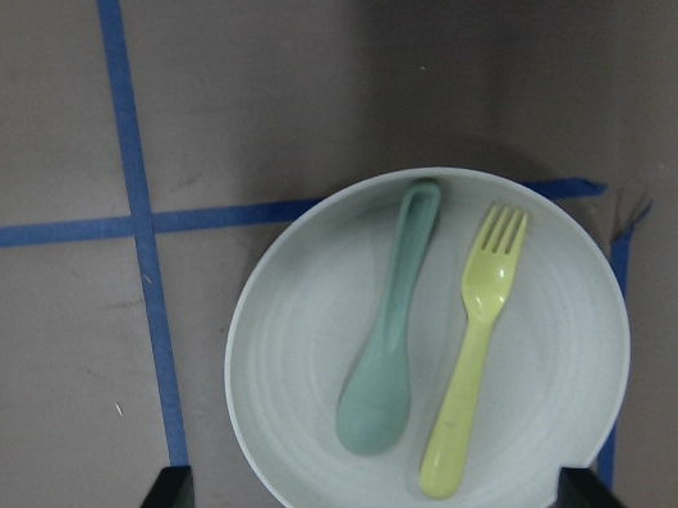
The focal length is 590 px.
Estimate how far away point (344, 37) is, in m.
0.263
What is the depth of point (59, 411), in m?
0.295
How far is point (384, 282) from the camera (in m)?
0.284
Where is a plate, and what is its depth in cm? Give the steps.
Pixel: (553, 390)
Edge pixels: (282, 502), (568, 216)
Size in the image = √((568 - 282)² + (502 - 216)²) = 404 px
Actual size ≈ 19.8 cm
Depth = focal length · actual size / size in the image = 590 · 19.8 / 404 = 28.9 cm
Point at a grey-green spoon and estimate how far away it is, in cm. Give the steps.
Pixel: (374, 404)
Edge pixels: (359, 453), (439, 199)
Size in the image = √((439 - 359)² + (453 - 199)²) = 266 px
Actual size ≈ 13.5 cm
Depth = focal length · actual size / size in the image = 590 · 13.5 / 266 = 29.9 cm
